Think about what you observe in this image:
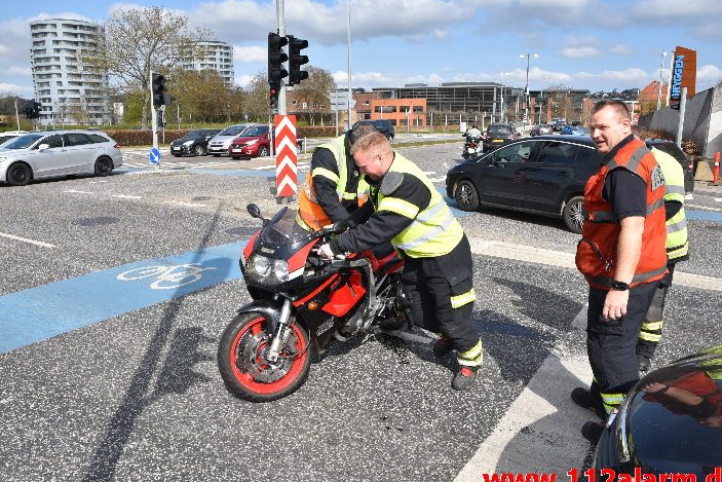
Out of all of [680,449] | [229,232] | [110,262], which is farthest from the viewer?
[229,232]

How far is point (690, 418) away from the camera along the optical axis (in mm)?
1958

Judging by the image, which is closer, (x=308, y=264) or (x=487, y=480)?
(x=487, y=480)

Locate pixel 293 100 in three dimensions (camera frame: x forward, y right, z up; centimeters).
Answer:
(7328, -862, 1789)

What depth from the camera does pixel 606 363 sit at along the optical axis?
303cm

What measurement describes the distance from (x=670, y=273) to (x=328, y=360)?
265 centimetres

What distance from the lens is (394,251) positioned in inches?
165

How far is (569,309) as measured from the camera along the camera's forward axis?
5626 mm

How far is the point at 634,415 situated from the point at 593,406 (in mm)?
1608

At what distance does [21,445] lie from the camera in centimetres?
330

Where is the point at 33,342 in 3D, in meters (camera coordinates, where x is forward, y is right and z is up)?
(4.83, -2.74, -0.85)

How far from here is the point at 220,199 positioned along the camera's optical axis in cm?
1296

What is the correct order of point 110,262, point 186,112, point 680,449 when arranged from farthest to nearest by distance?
point 186,112, point 110,262, point 680,449

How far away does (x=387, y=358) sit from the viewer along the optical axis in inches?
177

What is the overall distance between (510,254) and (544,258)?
18.0 inches

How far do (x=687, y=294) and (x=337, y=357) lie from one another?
405cm

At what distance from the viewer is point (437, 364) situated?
14.3ft

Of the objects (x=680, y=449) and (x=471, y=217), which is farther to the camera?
(x=471, y=217)

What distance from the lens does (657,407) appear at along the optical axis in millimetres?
2109

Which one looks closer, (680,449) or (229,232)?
(680,449)

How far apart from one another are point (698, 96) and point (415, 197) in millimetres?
25367

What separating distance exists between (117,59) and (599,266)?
154 feet

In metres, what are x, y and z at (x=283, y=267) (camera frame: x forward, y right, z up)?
(3.48, -0.47, -0.16)
